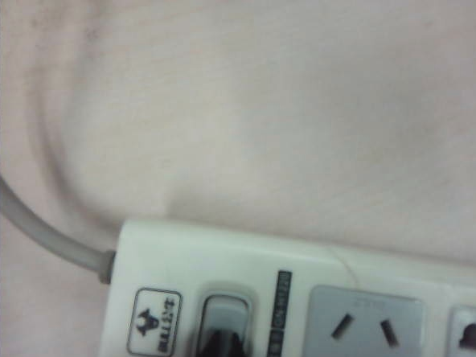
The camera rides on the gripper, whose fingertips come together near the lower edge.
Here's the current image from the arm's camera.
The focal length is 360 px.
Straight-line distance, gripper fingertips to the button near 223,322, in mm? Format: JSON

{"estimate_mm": 6}

